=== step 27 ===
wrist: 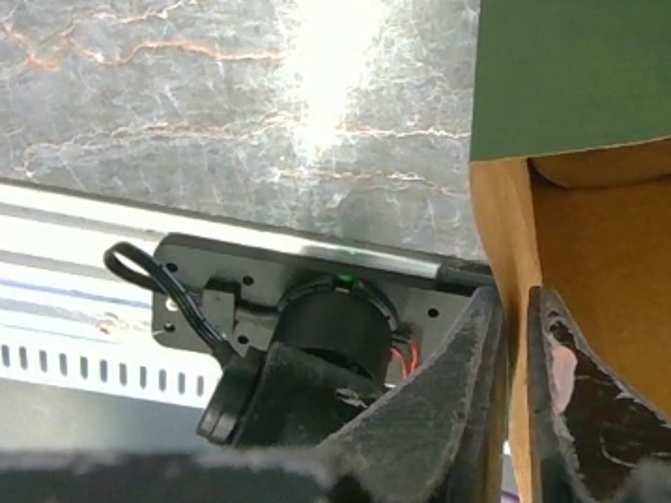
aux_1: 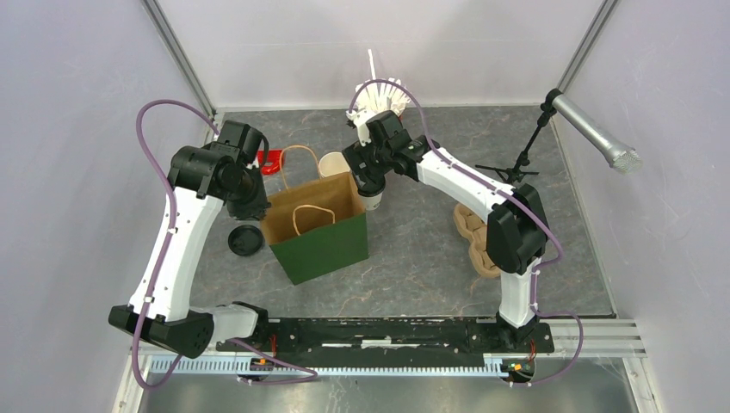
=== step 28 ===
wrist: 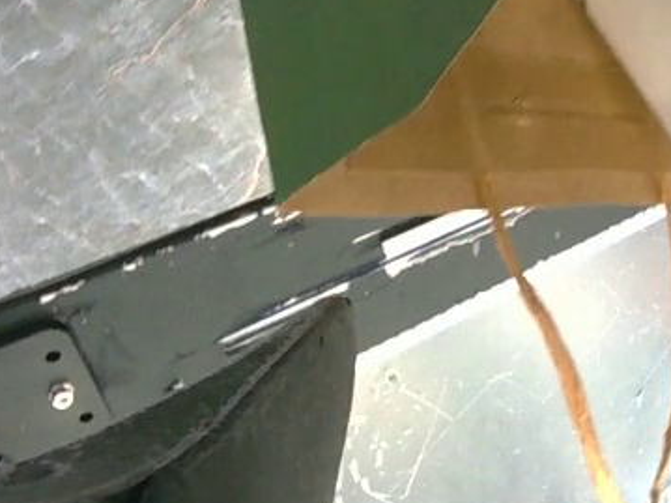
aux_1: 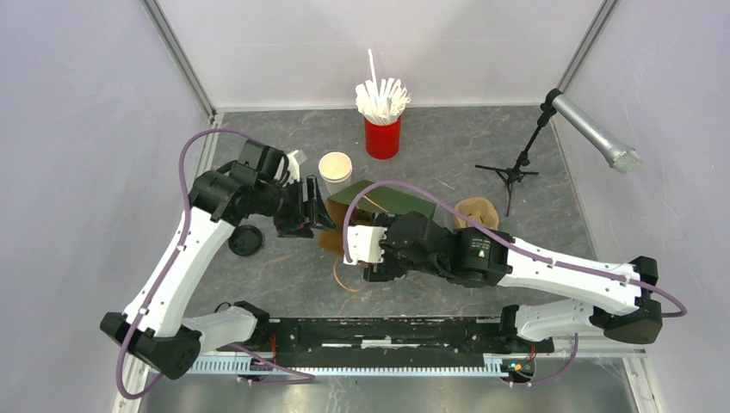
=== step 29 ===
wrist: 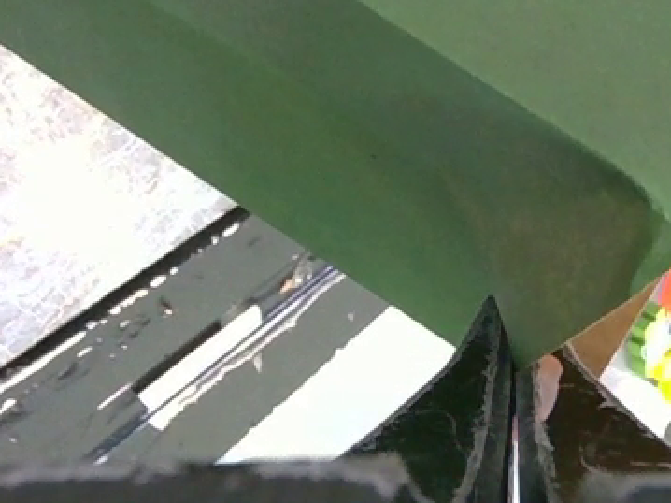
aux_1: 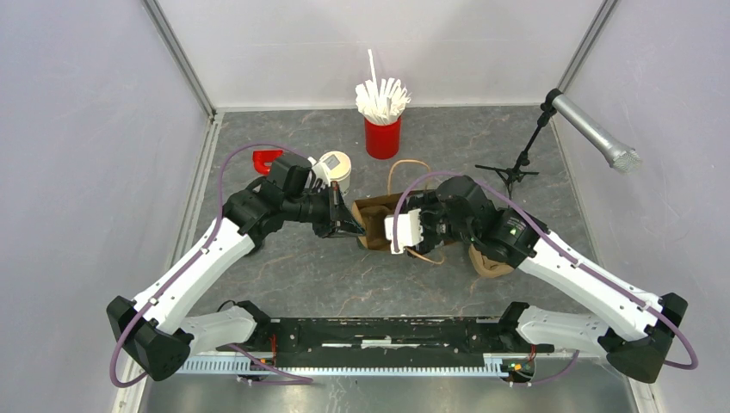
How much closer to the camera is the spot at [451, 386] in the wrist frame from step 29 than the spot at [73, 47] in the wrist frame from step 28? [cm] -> 24.8 centimetres
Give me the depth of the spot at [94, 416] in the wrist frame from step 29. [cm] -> ~40.1 centimetres
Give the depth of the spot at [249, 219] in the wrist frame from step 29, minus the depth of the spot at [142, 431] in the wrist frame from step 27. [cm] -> -12.0 centimetres
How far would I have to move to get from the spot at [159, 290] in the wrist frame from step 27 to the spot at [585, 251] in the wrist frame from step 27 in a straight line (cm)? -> ~24.8 centimetres
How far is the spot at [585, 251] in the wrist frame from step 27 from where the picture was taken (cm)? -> ~29.5 centimetres
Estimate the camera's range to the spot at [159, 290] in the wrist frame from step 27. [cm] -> ~46.2 centimetres
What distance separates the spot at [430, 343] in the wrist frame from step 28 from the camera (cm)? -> ~50.8 centimetres
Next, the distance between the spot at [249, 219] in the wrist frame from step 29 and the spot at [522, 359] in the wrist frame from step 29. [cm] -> ~32.1 centimetres
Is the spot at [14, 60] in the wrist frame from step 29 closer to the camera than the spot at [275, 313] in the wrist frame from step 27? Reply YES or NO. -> YES
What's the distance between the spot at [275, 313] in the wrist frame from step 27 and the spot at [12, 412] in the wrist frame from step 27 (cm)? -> ~18.9 centimetres
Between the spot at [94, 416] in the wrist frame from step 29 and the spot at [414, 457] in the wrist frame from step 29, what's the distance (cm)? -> ~34.7 centimetres
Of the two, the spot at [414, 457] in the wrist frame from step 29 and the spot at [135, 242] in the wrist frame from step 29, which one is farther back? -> the spot at [135, 242] in the wrist frame from step 29
